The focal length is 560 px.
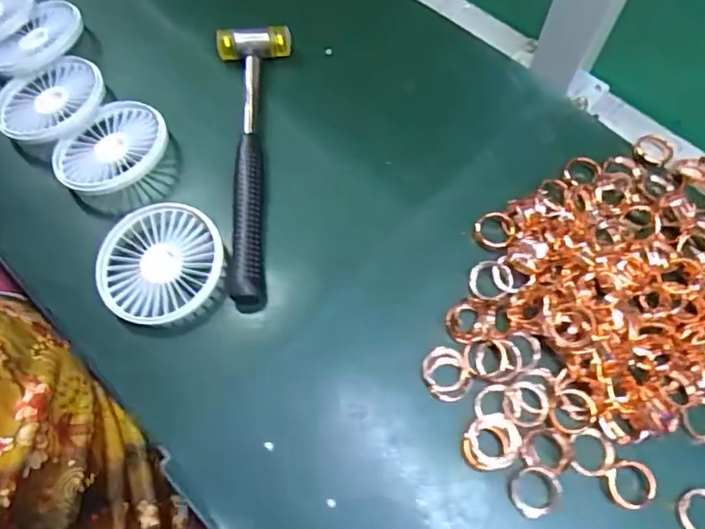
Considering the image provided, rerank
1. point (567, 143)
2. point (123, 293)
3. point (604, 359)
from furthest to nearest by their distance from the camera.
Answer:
point (567, 143), point (123, 293), point (604, 359)

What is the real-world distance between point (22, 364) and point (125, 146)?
0.644 ft

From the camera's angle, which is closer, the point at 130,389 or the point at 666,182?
the point at 130,389

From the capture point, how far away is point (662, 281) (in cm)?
38.1

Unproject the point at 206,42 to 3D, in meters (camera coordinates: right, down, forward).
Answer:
(-0.157, -0.239, 0.603)

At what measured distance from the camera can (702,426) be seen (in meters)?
0.351

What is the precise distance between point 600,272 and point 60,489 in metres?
0.339

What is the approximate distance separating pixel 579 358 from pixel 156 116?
35.3 cm

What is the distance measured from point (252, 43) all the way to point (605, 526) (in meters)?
0.430

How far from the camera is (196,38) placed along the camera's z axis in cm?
60.0

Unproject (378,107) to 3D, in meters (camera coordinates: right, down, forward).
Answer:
(0.021, -0.129, 0.459)

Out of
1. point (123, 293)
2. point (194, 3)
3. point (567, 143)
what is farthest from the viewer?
point (194, 3)

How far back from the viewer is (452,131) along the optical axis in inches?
17.54

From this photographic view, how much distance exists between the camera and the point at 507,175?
431mm

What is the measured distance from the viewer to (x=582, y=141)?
43.4 centimetres

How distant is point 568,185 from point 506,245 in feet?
0.225

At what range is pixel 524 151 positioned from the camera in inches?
17.26

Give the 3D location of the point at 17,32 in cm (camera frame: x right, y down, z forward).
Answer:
(-28.0, -19.4, 46.7)

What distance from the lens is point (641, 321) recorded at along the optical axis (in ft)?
1.182

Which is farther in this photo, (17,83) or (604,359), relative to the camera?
(17,83)

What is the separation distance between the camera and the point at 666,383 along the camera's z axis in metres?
0.361

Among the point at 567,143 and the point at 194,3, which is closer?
the point at 567,143

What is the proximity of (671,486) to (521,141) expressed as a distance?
261mm
